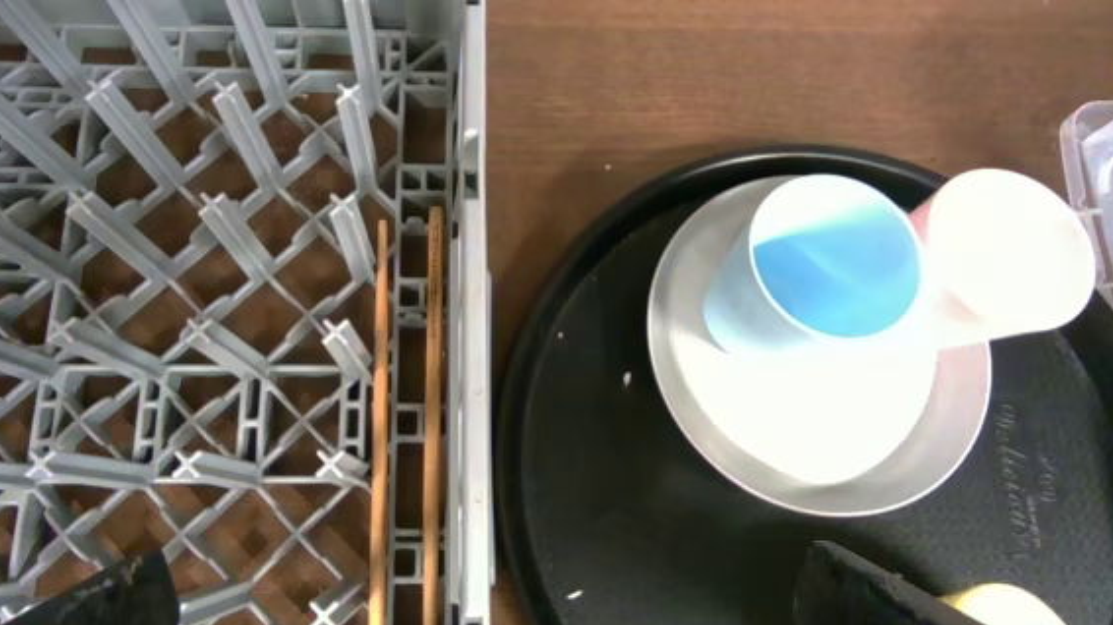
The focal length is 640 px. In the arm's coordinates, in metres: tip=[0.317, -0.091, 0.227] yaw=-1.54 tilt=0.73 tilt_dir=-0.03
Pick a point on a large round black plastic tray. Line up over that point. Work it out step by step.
Large round black plastic tray: pixel (653, 559)
Spot straight below the gripper: (466, 553)
Gap right in the picture ≈ 0.097 m
Gap up in the picture ≈ -0.005 m
Picture right, in the arm's axes = (cos(yaw), sin(yaw)) = (cos(-1.54), sin(-1.54)) = (0.031, -1.000)
Picture up, in the arm's axes = (-sin(yaw), cos(yaw)) = (1.000, 0.031)
Move = gap right * picture right + gap up * picture up = 0.097 * (0.031, -1.000) + (-0.005) * (1.000, 0.031) = (-0.002, -0.097) m
Target = tip + move = (0.317, -0.091) + (-0.002, -0.097) = (0.315, -0.188) m
Length of the move = sqrt((-0.002)^2 + (-0.097)^2) = 0.097 m
Already lined up (within 0.02 m)? 0.097 >= 0.02, so no
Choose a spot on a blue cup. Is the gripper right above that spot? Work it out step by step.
Blue cup: pixel (815, 287)
Spot straight below the gripper: (466, 553)
Gap right in the picture ≈ 0.169 m
Gap up in the picture ≈ 0.124 m
Picture right, in the arm's axes = (cos(yaw), sin(yaw)) = (cos(-1.54), sin(-1.54)) = (0.031, -1.000)
Picture up, in the arm's axes = (-sin(yaw), cos(yaw)) = (1.000, 0.031)
Move = gap right * picture right + gap up * picture up = 0.169 * (0.031, -1.000) + 0.124 * (1.000, 0.031) = (0.129, -0.165) m
Target = tip + move = (0.317, -0.091) + (0.129, -0.165) = (0.446, -0.256) m
Length of the move = sqrt(0.129^2 + (-0.165)^2) = 0.209 m
Lined up (within 0.02 m)? 0.209 >= 0.02, so no
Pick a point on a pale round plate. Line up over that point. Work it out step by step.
Pale round plate: pixel (836, 431)
Spot straight below the gripper: (466, 553)
Gap right in the picture ≈ 0.201 m
Gap up in the picture ≈ 0.061 m
Picture right, in the arm's axes = (cos(yaw), sin(yaw)) = (cos(-1.54), sin(-1.54)) = (0.031, -1.000)
Picture up, in the arm's axes = (-sin(yaw), cos(yaw)) = (1.000, 0.031)
Move = gap right * picture right + gap up * picture up = 0.201 * (0.031, -1.000) + 0.061 * (1.000, 0.031) = (0.067, -0.199) m
Target = tip + move = (0.317, -0.091) + (0.067, -0.199) = (0.384, -0.290) m
Length of the move = sqrt(0.067^2 + (-0.199)^2) = 0.210 m
Already lined up (within 0.02 m)? 0.210 >= 0.02, so no
